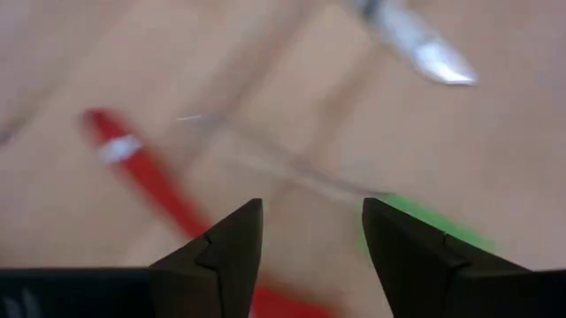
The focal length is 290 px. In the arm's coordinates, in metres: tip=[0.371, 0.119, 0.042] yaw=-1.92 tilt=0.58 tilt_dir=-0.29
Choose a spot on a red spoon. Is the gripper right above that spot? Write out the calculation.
Red spoon: at (145, 177)
Where the gripper would land: (308, 212)
Error right in the image ≈ -0.088 m
Error up in the image ≈ 0.019 m
Image right, in the arm's axes = (cos(yaw), sin(yaw)) = (cos(-1.92), sin(-1.92)) = (-0.342, -0.940)
Image up, in the arm's axes = (-sin(yaw), cos(yaw)) = (0.940, -0.342)
Move = error right × image right + error up × image up = -0.088 × (-0.342, -0.940) + 0.019 × (0.940, -0.342) = (0.048, 0.076) m
Goal = tip + move = (0.371, 0.119) + (0.048, 0.076) = (0.419, 0.195) m
Distance to move = √(0.048² + 0.076²) = 0.090 m
Lined up (within 0.02 m)? 0.090 ≥ 0.02, so no
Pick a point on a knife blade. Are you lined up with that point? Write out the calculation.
Knife blade: at (416, 49)
Where the gripper would land: (308, 212)
Error right in the image ≈ 0.061 m
Error up in the image ≈ 0.089 m
Image right, in the arm's axes = (cos(yaw), sin(yaw)) = (cos(-1.92), sin(-1.92)) = (-0.342, -0.940)
Image up, in the arm's axes = (-sin(yaw), cos(yaw)) = (0.940, -0.342)
Move = error right × image right + error up × image up = 0.061 × (-0.342, -0.940) + 0.089 × (0.940, -0.342) = (0.063, -0.088) m
Goal = tip + move = (0.371, 0.119) + (0.063, -0.088) = (0.434, 0.031) m
Distance to move = √(0.063² + (-0.088)²) = 0.108 m
Lined up (within 0.02 m)? 0.108 ≥ 0.02, so no
